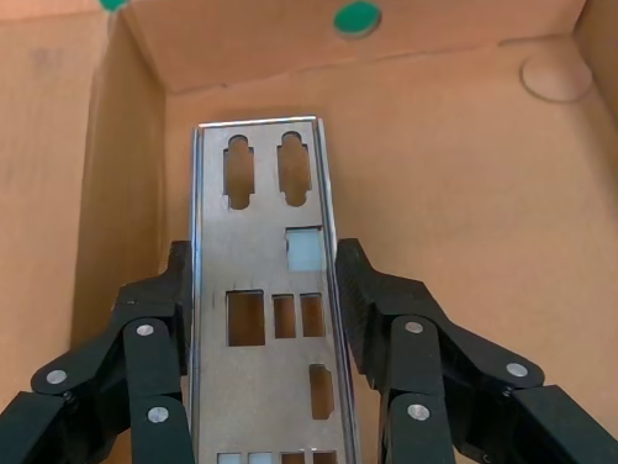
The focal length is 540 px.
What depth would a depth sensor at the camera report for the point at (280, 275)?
164 mm
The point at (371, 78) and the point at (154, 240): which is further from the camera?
the point at (371, 78)
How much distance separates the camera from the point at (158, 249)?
199 mm
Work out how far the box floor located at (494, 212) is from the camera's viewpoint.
206 mm
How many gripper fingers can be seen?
There are two gripper fingers.
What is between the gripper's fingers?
A flat silver metal plate with cut-out holes is between the fingers.
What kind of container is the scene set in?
Inside a brown cardboard box
